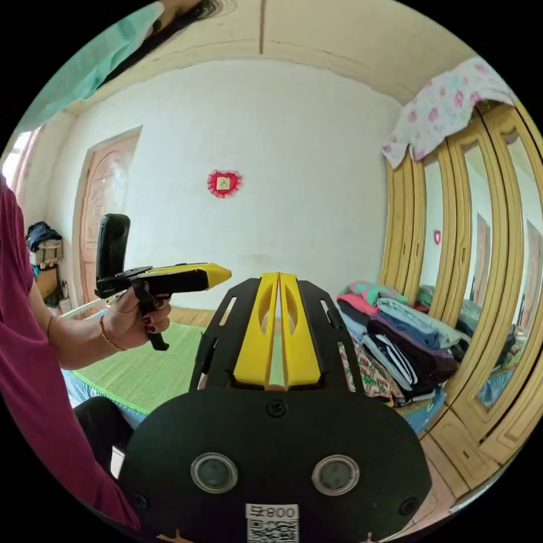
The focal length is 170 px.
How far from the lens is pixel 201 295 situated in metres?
1.739

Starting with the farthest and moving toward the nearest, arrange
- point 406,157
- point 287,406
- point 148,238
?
point 148,238, point 406,157, point 287,406

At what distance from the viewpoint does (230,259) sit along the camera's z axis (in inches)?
68.36

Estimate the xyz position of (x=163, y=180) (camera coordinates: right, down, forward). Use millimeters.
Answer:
(-1265, -1063, 1598)

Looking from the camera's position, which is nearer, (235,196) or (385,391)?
(385,391)

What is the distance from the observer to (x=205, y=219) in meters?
1.677

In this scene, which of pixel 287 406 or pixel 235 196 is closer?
pixel 287 406

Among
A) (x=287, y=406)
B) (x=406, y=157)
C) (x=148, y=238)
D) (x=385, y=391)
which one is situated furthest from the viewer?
(x=148, y=238)

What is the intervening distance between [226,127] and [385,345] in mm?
2559

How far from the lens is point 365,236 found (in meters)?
1.766

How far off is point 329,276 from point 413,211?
1.143 metres

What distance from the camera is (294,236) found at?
5.705ft

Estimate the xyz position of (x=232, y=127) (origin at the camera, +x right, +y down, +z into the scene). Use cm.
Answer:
(-46.7, -167.2, 153.8)

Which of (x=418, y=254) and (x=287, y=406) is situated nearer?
(x=287, y=406)

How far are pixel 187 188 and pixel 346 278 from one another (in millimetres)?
2045

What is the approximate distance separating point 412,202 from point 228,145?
80.00 inches

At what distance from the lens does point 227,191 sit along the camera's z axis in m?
1.650

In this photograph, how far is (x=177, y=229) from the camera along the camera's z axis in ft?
5.491

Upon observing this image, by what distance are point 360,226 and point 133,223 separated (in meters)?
2.692

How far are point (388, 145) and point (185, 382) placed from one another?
2.840 meters

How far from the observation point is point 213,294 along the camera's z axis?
174.7cm

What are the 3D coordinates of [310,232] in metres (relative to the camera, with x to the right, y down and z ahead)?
(0.405, -0.409, 1.740)

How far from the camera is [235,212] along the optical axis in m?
1.683
